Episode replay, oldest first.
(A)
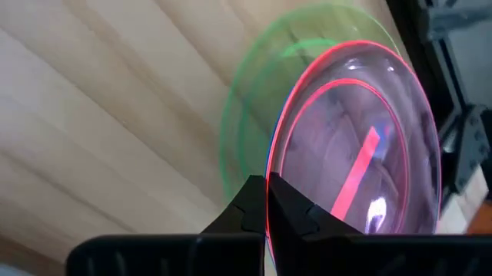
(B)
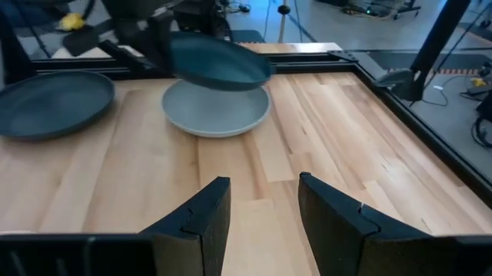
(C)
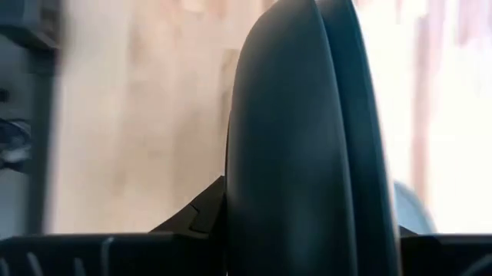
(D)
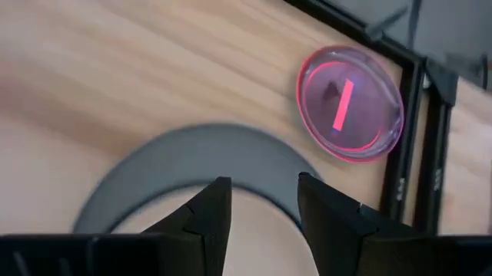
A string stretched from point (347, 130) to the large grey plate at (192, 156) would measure 0.20 m.
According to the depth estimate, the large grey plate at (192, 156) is 0.26 m from the camera.
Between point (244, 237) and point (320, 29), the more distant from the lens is point (320, 29).
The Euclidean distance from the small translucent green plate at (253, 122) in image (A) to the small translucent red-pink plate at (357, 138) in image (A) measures 0.06 m.
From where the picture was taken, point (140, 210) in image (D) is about 0.24 m away.
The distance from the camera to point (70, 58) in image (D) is 0.26 m.
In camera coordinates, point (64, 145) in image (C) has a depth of 0.22 m.
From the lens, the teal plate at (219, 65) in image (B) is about 0.42 m away.
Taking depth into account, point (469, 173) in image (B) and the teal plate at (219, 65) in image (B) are 0.42 m apart.
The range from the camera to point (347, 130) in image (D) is 0.32 m.
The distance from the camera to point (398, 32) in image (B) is 3.39 m.
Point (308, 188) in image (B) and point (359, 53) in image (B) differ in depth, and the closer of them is point (308, 188) in image (B).
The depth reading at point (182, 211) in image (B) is 0.07 m.
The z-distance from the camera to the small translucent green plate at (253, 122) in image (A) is 0.15 m.
